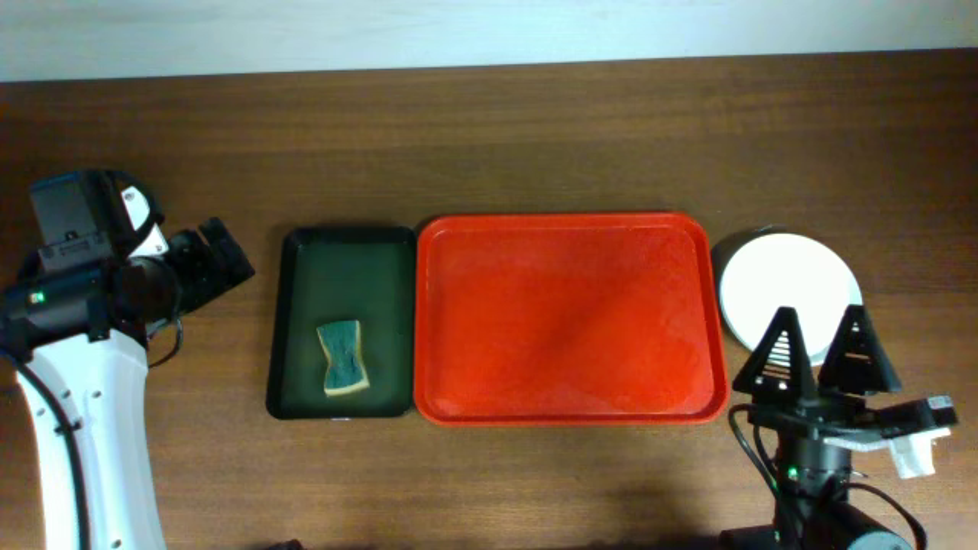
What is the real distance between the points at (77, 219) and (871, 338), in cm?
64.7
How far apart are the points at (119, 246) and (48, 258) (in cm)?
5.1
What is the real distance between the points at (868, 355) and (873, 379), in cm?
2.1
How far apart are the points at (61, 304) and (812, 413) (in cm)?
54.6
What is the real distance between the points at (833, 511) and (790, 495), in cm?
4.6
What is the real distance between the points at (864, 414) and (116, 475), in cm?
56.4
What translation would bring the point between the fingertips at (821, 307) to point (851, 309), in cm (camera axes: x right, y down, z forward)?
3.9, 0.3, 2.5
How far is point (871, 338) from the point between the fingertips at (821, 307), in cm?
5.7
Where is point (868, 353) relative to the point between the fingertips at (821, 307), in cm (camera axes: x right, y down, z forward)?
4.7, 4.0, 1.3
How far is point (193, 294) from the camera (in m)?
0.639
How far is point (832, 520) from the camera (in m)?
0.529
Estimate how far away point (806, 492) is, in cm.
58.3
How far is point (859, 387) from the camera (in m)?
0.614
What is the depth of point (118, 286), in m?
0.471
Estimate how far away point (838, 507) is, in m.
0.540
